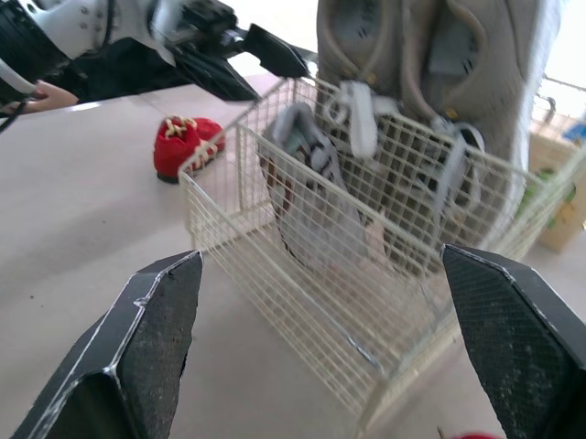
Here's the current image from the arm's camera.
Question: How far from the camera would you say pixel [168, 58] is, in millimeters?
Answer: 307 millimeters

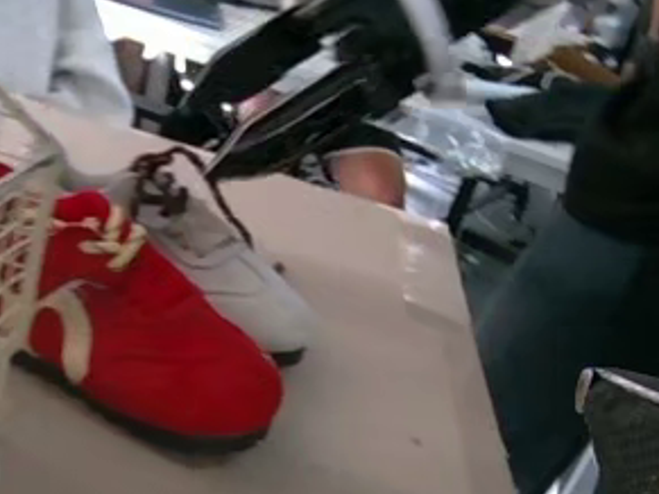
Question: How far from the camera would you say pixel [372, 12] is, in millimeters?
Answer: 381 millimeters

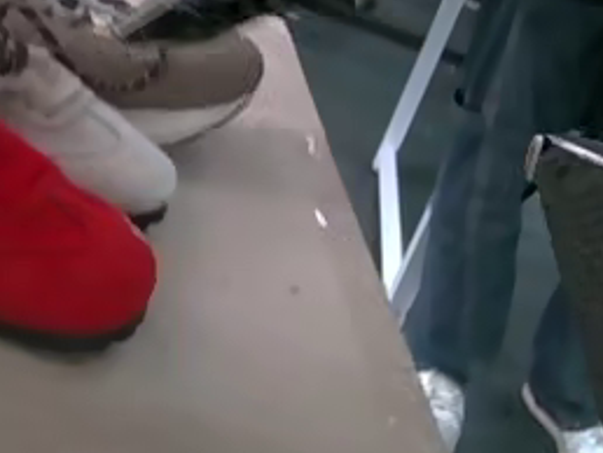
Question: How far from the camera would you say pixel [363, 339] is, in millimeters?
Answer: 390 millimeters

